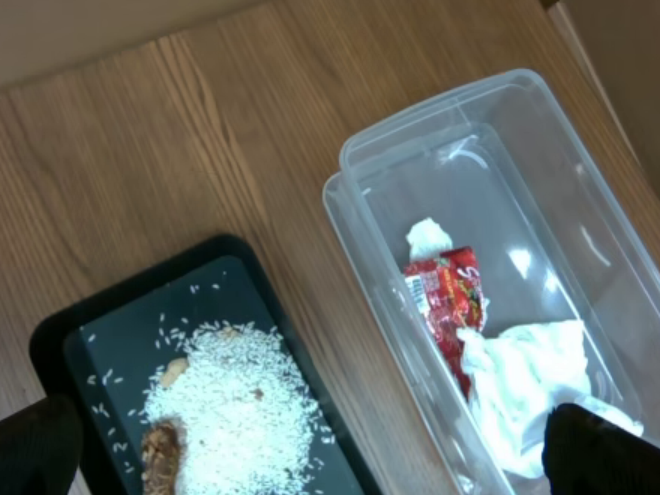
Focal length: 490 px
Operator: Please tell me the depth of the spot at pixel (158, 71) as seen from the camera. Use cm.
Robot: 45.9cm.
Operator: I'd like the distance from the camera to the spot at pixel (387, 207). Use cm.
Robot: 46.2cm.
Operator: Camera-to-spot at pixel (603, 225) range (cm)?
Robot: 40.0cm.
Operator: How far is the spot at pixel (215, 345) from me, looking through this camera (cm)?
Robot: 41.0cm.
Operator: Camera-to-spot at pixel (113, 254) range (cm)?
Robot: 41.3cm.
Operator: Please verify whether the lens is less than 30cm from the spot at pixel (579, 179). Reply YES or NO.
Robot: NO.
